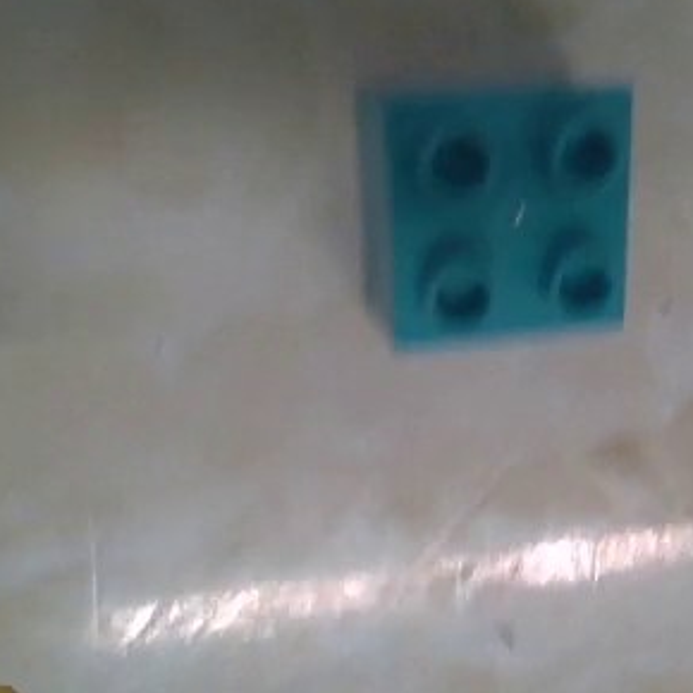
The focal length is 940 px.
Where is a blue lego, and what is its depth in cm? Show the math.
Pixel: (493, 185)
Opposite edges: (494, 88), (501, 337)
Size in pixels = √((501 − 494)² + (337 − 88)²) = 249 px
Actual size ≈ 3.1 cm
Depth = focal length × actual size / size in pixels = 940 × 3.1 / 249 = 11.7 cm
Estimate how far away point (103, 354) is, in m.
0.131
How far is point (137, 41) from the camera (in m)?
0.118
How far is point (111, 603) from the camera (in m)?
0.144
